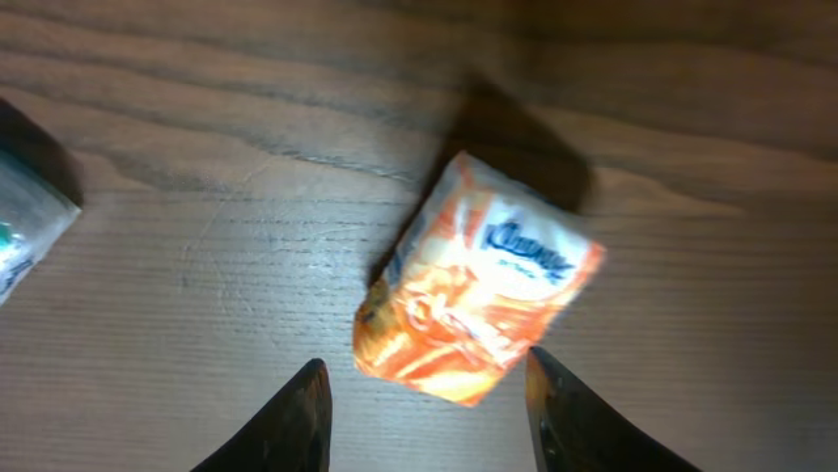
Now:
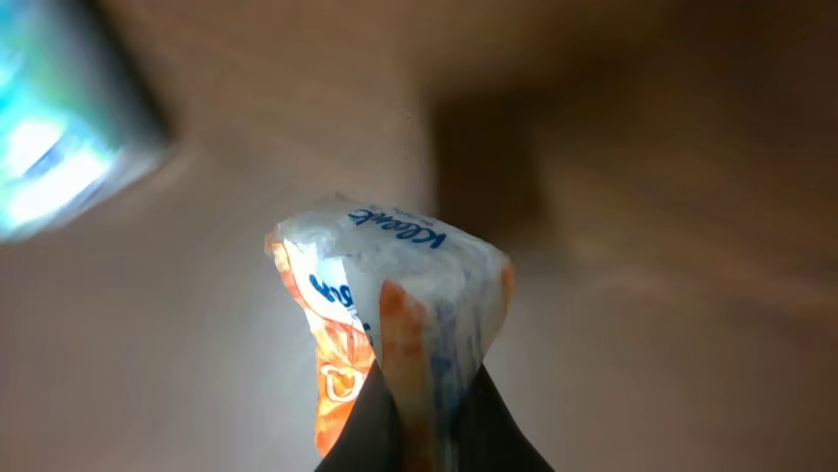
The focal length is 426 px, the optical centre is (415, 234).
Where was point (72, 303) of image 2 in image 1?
[38, 413]
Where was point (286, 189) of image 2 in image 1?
[225, 246]
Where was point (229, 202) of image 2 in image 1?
[168, 274]
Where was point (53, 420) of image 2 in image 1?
out of view
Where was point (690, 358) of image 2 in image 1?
[679, 295]
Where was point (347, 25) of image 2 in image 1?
[229, 48]
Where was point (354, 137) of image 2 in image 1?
[281, 173]
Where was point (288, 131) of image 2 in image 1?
[204, 185]
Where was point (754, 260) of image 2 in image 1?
[727, 191]
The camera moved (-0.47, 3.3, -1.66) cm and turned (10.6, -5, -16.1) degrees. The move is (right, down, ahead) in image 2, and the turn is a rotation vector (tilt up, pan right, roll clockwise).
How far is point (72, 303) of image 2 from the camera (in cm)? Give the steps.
In image 1: (38, 413)
Lens distortion: small
With the camera's turn undone = (38, 413) rotated by (-10.6, 5, 16.1) degrees = (31, 384)
Disparity in y = 384 - 303 = 81 px
Pixels from centre = 384 - 234 = 150 px
Depth = (focal length × move down - pixels from centre × move ahead) / disparity = (426 × 3.3 - 150 × (-1.66)) / 81 = (1405.8 - (-249)) / 81 = 1654.8 / 81 = 20.4 cm
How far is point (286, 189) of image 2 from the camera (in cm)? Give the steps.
In image 1: (225, 246)
Lens distortion: small
With the camera's turn undone = (225, 246) rotated by (-10.6, 5, 16.1) degrees = (259, 276)
Disparity in y = 276 - 189 = 87 px
Pixels from centre = 276 - 234 = 42 px
Depth = (focal length × move down - pixels from centre × move ahead) / disparity = (426 × 3.3 - 42 × (-1.66)) / 87 = (1405.8 - (-69.72)) / 87 = 1475.52 / 87 = 17.0 cm
